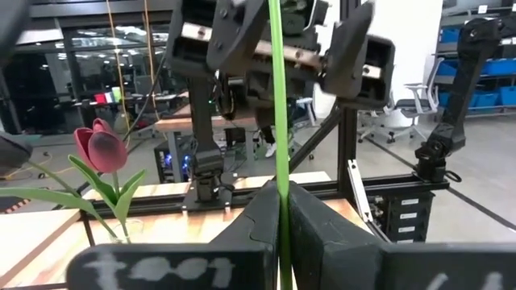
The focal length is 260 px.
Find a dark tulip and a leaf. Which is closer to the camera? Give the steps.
Dark tulip: pixel (102, 152), depth ≈ 22.3 cm
Leaf: pixel (102, 188), depth ≈ 27.8 cm
Comparison: 22.3 < 27.8
Answer: dark tulip
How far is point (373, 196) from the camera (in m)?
0.696
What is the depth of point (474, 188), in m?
2.462
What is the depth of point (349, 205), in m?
0.651
